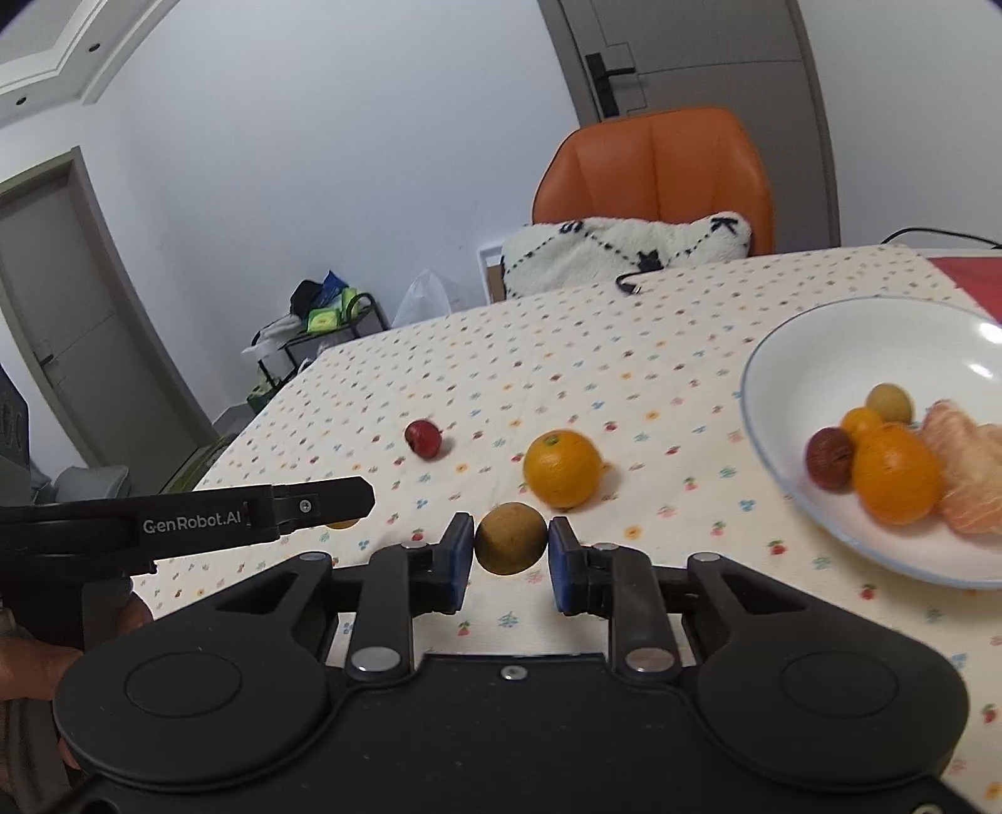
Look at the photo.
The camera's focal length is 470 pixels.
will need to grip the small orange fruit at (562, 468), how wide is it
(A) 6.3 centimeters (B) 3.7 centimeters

(B)

